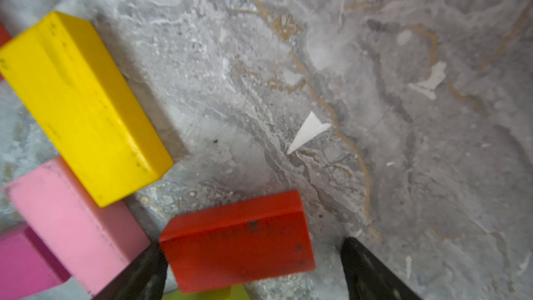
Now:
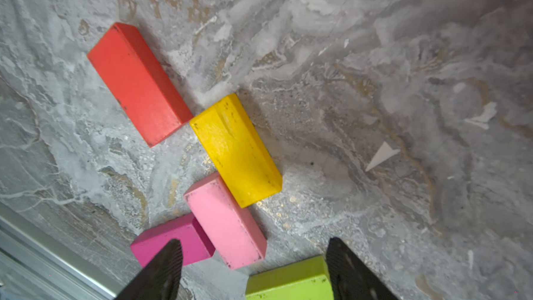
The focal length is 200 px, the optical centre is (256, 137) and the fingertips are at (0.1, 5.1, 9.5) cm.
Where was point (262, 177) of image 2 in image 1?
[127, 157]
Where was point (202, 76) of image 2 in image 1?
out of view
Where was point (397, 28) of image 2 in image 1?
out of view
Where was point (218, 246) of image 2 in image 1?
[72, 267]
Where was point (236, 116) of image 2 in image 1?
[73, 49]
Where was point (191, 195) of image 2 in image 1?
[13, 186]
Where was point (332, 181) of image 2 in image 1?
[244, 168]
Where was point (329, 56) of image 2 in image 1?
out of view
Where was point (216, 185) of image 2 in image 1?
[53, 169]
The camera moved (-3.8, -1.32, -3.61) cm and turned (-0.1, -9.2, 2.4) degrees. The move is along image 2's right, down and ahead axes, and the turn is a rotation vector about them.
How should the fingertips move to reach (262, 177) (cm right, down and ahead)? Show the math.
In image 1: (127, 157)
Lens distortion: small
Corrected for the turn = (127, 157) rotated by (0.1, 9.2, -2.4) degrees = (169, 159)
Disparity in x = 169 - 262 = -93 px
Pixels from centre = 169 - 256 = -87 px
Depth = (focal length * move right - pixels from centre * move ahead) / disparity = (200 * (-3.8) - (-87) * (-3.61)) / (-93) = (-760 - 314.07) / (-93) = -1074.07 / (-93) = 11.5 cm
Right of the camera = (x - centre x) * depth / focal length = (262 - 256) * 11.5 / 200 = 0.3 cm
Down from the camera = (y - centre y) * depth / focal length = (177 - 137) * 11.5 / 200 = 2.3 cm
Offset = (right, down, depth) - fingertips = (0.3, 2.3, 11.5) - (0.1, 5.1, 9.5) = (0.2, -2.8, 2.0) cm
Between the fingers? no
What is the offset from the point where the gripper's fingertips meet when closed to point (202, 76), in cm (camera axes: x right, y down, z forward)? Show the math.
In image 1: out of view, so can't triangulate
Depth ≈ 12.0 cm
Right of the camera ≈ -3.3 cm
Down from the camera ≈ -3.4 cm
Offset = (right, down, depth) - fingertips = (-3.3, -3.4, 12.0) - (0.1, 5.1, 9.5) = (-3.4, -8.5, 2.5) cm
Between the fingers? no
